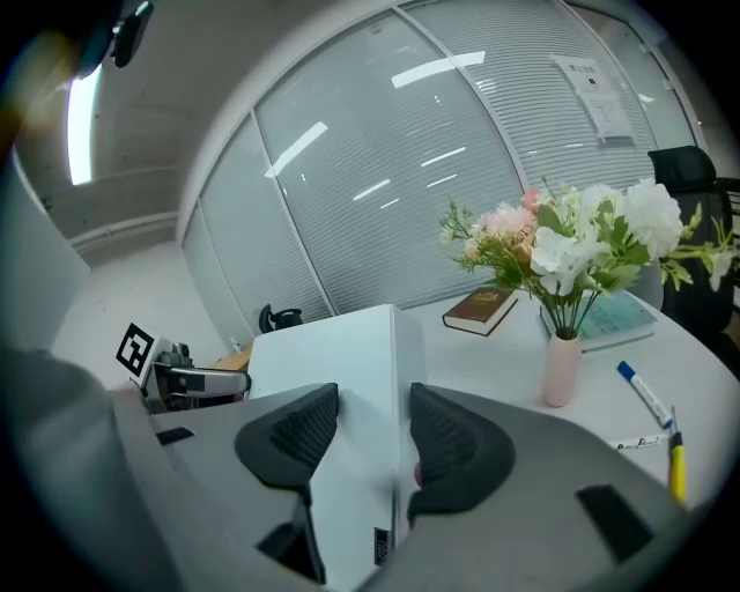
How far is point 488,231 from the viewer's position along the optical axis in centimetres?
17.0

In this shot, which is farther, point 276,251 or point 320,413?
point 276,251

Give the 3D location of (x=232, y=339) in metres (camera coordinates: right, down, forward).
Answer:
(-1.416, 0.422, 1.486)

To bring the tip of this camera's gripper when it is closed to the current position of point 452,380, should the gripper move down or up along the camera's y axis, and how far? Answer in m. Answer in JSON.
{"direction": "down", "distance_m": 0.133}

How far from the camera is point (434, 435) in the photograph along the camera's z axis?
0.071m

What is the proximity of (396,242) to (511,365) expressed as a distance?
0.681 m

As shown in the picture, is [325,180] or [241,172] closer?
[325,180]

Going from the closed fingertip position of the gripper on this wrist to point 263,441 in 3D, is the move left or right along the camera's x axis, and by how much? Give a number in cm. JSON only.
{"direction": "left", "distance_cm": 3.3}

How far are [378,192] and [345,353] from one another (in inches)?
32.80

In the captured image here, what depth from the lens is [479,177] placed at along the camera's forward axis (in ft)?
1.907

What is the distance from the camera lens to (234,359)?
1393mm

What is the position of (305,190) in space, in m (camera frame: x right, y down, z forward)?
(-0.374, -0.607, 0.862)

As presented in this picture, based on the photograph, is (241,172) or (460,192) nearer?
(460,192)

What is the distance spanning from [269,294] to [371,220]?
0.976 m

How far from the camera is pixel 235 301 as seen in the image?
1.511m

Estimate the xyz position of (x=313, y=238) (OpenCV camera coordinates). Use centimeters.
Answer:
(-33.7, -34.2, 95.5)

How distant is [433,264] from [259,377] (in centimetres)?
78.2

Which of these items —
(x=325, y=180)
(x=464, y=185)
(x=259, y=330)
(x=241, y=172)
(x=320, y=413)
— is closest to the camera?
(x=320, y=413)

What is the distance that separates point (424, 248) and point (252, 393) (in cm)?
79.7

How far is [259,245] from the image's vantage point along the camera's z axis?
112.1 cm

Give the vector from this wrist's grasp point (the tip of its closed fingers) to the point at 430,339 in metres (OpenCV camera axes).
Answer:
(0.196, 0.081, 0.437)

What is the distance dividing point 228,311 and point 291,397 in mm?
2230

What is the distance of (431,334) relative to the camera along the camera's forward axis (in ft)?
1.859

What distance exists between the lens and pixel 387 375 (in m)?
0.100

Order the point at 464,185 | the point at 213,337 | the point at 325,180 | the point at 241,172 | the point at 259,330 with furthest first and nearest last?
the point at 213,337 → the point at 259,330 → the point at 241,172 → the point at 325,180 → the point at 464,185

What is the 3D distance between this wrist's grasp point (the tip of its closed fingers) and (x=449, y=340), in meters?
0.465

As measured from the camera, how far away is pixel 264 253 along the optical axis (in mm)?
1130
